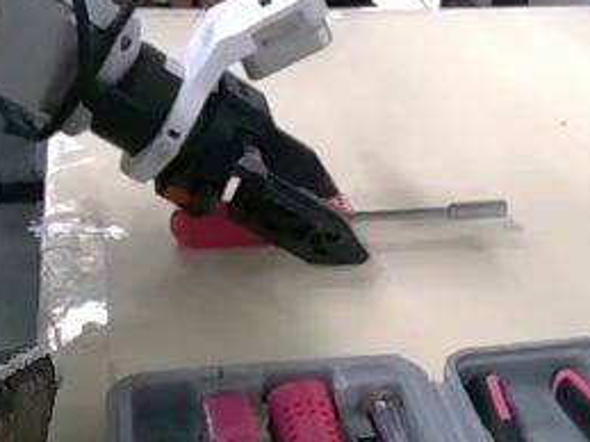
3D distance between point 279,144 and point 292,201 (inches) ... 1.2
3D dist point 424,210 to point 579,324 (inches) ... 4.3
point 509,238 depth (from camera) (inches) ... 18.0
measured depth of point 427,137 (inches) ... 22.0
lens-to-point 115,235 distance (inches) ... 17.7
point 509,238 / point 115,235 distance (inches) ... 7.8
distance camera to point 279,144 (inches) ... 16.9
